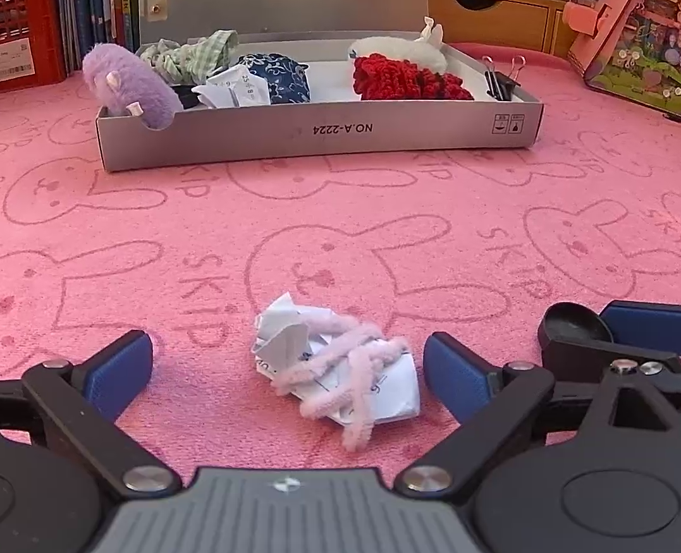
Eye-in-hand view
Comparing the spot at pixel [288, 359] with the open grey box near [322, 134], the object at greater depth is the open grey box near [322, 134].
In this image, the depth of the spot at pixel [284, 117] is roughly 26.3 centimeters.
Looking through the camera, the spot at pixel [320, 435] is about 14.3 centimeters away.
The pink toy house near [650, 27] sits 42.4 centimeters from the camera.
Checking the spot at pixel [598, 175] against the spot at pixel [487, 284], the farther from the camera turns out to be the spot at pixel [598, 175].
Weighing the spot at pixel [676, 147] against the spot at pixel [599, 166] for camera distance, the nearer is the spot at pixel [599, 166].
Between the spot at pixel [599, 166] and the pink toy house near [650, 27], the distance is 30.0 centimeters.
